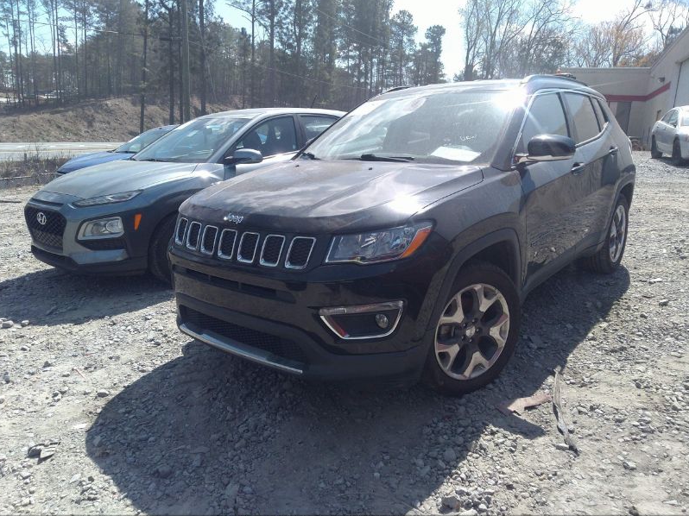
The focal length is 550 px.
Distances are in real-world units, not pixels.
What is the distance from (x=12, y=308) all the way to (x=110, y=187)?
1.38 meters

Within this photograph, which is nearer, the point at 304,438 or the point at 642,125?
the point at 304,438

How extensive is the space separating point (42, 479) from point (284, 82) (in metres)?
46.4

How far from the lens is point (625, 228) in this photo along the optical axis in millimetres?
5497

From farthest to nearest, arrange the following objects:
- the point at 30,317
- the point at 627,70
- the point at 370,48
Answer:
the point at 370,48 > the point at 627,70 > the point at 30,317

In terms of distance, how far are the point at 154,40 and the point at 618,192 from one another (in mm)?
44494

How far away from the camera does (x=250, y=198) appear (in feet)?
10.1

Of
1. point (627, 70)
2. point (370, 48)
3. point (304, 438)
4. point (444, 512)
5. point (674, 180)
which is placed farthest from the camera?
point (370, 48)

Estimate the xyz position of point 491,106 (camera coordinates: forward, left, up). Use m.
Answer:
(3.78, -1.02, 1.05)

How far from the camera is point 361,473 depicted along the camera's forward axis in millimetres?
2632

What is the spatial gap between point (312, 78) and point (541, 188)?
4485 centimetres

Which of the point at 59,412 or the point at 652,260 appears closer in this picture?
the point at 59,412

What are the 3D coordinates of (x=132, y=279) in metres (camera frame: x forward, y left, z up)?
(5.73, 2.23, -0.22)

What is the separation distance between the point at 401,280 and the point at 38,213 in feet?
13.7

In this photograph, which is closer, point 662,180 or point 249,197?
point 249,197

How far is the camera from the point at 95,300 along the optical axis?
5043mm

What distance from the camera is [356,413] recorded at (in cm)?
310

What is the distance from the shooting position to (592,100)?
5127 millimetres

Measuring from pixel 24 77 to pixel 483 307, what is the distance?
61341 millimetres

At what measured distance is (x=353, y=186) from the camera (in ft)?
10.1

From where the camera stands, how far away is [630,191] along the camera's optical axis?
5.53 meters

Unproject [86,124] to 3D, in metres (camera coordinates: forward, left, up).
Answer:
(50.32, 23.86, 12.35)

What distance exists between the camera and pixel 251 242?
9.22 ft
